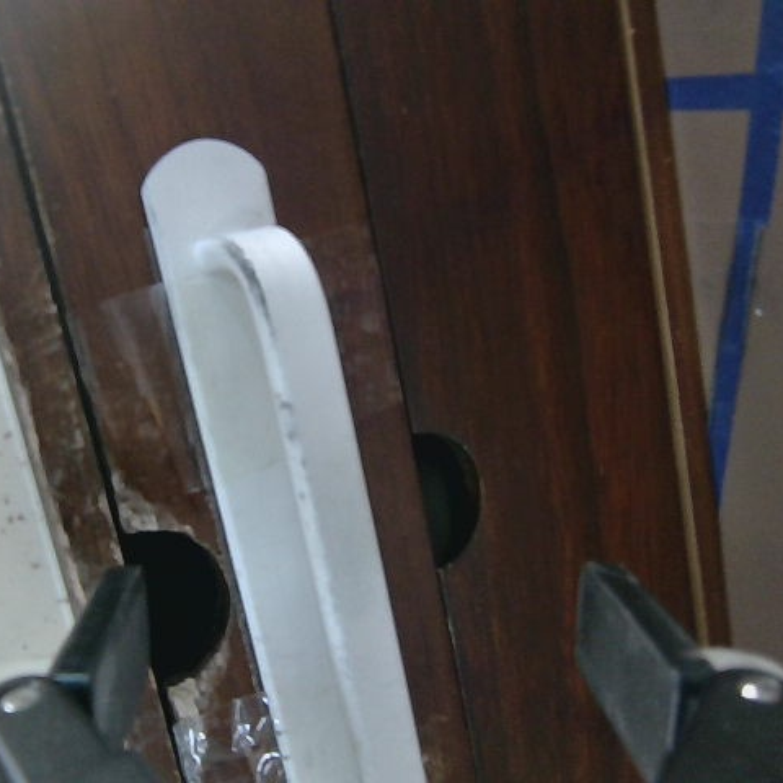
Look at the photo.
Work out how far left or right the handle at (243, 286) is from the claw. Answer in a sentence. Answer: With respect to the gripper tips, the lateral displacement of the handle at (243, 286) is 2.3 centimetres to the left.
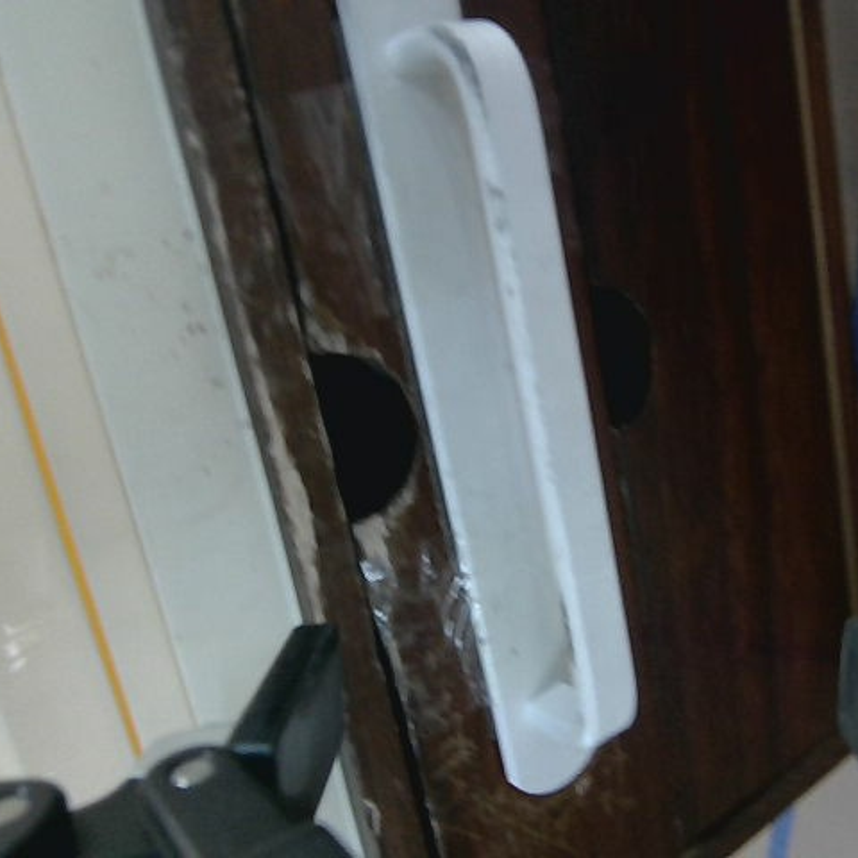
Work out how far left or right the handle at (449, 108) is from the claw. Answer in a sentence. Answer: With respect to the gripper tips, the lateral displacement of the handle at (449, 108) is 2.9 centimetres to the left.
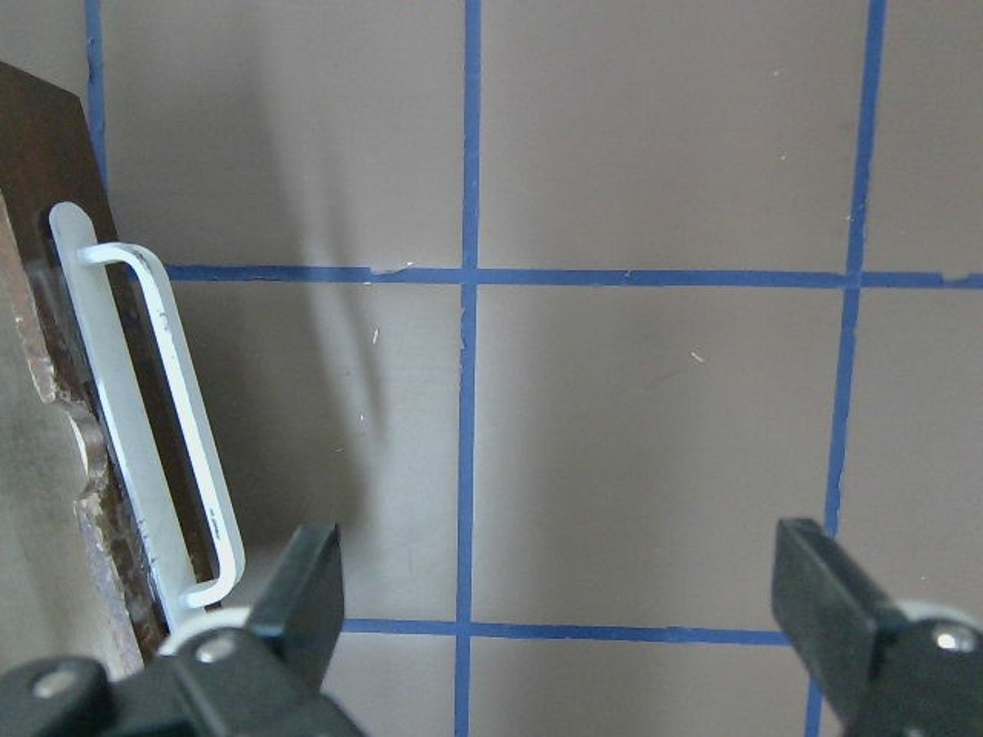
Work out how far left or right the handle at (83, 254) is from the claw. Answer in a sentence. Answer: With respect to the gripper tips, the lateral displacement of the handle at (83, 254) is 19.3 centimetres to the left.
